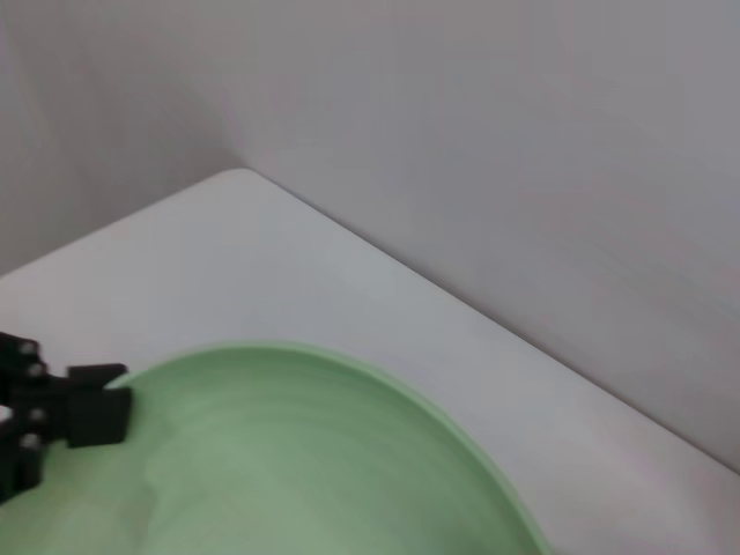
- Give me the depth of point column 554, row 215.
- 43.4 cm
- Next, the distance between point column 253, row 231 and point column 554, row 215.
- 31.7 cm
- Between point column 441, row 263 and point column 253, row 231, which is further from where the shot was taken?
- point column 253, row 231
- Is the distance from the camera to point column 412, row 201 greater than the distance to point column 722, row 112? Return a boolean.
- true
- what depth is point column 641, row 522 at
- 39.3 cm
